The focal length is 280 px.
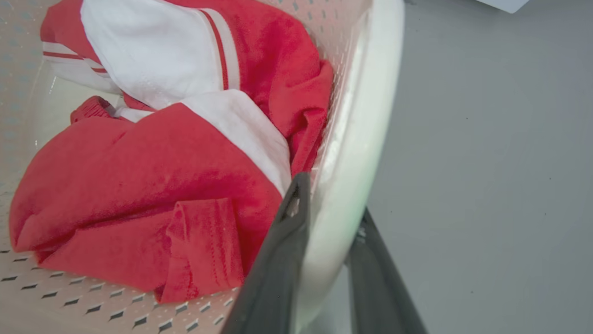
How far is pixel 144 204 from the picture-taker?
154 mm

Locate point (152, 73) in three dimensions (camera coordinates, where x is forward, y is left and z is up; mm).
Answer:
(199, 100, 65)

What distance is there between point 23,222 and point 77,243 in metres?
0.039

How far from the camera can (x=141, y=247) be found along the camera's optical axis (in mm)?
153

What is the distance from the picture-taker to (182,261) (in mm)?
150

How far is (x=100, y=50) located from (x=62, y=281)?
155 mm

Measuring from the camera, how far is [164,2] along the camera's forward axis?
193 millimetres

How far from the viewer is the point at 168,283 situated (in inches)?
5.98

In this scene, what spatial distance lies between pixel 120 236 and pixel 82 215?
2.3 cm

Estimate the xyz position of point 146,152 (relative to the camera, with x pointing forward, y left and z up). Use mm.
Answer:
(155, 80, 8)

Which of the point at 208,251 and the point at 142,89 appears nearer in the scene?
the point at 208,251

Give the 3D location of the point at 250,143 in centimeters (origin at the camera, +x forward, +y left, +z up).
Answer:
(16.6, 2.7, 1.4)

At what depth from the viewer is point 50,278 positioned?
0.522ft

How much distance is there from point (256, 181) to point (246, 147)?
0.021 meters

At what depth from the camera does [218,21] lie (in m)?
0.190

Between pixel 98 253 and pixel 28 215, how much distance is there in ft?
0.162

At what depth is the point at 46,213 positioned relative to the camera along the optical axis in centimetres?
15.5

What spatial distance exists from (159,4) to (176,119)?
91mm

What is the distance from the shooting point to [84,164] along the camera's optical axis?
162 mm
